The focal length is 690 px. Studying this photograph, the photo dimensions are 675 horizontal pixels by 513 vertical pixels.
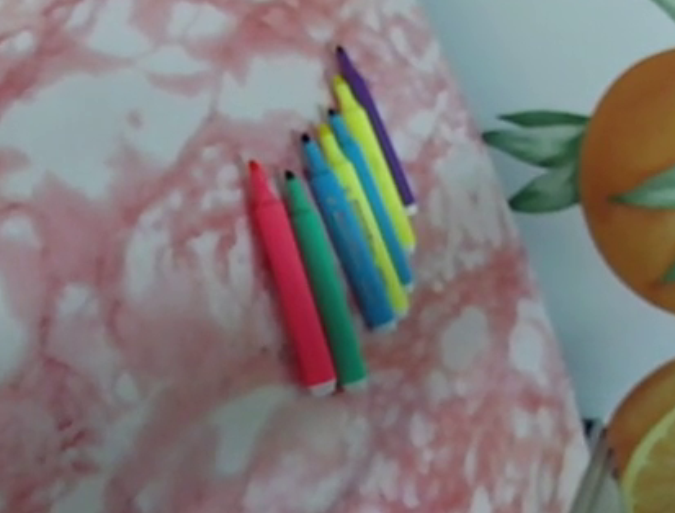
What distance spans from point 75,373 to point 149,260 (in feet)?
0.209

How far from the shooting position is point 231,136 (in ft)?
1.165

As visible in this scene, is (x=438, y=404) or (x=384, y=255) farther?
(x=438, y=404)

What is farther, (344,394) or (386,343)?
(386,343)

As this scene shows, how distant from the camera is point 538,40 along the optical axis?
2.055ft

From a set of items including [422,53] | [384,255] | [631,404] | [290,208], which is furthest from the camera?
[631,404]

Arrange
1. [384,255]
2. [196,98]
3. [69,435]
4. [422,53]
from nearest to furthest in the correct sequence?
[69,435] → [196,98] → [384,255] → [422,53]

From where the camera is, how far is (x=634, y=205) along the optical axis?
2.079ft

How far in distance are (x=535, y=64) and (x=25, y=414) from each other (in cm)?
56.6

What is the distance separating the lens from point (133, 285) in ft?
0.927

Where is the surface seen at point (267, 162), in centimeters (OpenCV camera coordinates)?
(-3.7, -5.1, 37.4)

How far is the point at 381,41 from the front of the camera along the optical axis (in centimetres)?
52.1

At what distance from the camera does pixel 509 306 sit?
1.881 ft

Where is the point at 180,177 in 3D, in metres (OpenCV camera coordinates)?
(-0.073, -0.038, 0.320)

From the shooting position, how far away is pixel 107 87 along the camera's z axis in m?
0.298

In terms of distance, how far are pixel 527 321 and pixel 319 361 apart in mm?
311

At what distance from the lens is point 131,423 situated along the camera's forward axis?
263 mm

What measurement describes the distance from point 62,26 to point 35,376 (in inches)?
6.25

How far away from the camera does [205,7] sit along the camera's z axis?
0.366 meters

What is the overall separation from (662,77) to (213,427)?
0.520 metres

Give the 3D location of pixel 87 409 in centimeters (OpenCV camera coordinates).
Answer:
(-9.5, 5.8, 24.9)

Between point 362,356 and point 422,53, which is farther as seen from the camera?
point 422,53

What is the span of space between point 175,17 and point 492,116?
409 millimetres
